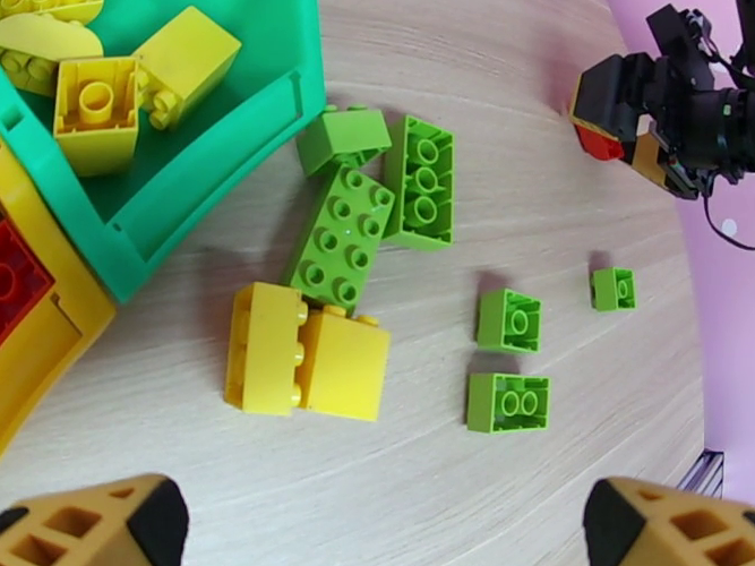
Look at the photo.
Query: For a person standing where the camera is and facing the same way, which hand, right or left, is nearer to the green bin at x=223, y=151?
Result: left
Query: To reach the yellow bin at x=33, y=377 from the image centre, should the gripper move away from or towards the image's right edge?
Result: away from
